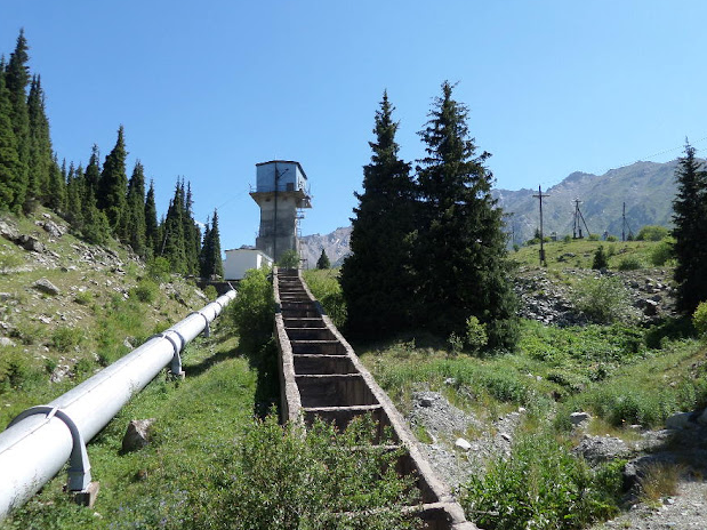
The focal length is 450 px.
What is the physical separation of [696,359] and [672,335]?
8533 millimetres

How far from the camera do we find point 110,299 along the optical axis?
2197 cm

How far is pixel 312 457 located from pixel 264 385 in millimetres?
9465

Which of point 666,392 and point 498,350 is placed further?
point 498,350

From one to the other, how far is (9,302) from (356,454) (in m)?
15.7

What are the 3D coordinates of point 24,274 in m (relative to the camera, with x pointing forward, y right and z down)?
(18.41, -13.91, 0.41)

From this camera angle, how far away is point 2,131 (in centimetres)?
2687

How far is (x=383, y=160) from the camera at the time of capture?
2192 centimetres

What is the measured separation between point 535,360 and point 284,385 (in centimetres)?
1278

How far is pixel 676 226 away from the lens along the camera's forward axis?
95.8 feet

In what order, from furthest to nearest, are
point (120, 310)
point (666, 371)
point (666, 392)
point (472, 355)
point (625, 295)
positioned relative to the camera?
point (625, 295)
point (120, 310)
point (472, 355)
point (666, 371)
point (666, 392)

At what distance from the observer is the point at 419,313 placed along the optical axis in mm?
20141

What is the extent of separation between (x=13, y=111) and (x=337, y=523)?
41.3 meters

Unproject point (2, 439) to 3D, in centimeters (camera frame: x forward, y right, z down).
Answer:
(602, -485, 241)

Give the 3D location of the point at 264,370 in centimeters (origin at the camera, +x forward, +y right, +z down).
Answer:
(1482, -297, 351)

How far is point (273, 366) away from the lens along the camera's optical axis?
15.2 m

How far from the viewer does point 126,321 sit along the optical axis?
67.4 ft

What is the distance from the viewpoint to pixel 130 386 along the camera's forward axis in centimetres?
1043

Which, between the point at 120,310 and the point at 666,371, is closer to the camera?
the point at 666,371

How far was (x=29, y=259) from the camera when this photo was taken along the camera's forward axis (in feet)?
68.1

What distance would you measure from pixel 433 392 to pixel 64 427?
8438mm

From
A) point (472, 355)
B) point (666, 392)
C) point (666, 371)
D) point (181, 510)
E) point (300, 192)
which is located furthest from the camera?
point (300, 192)

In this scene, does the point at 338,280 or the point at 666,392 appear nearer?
the point at 666,392
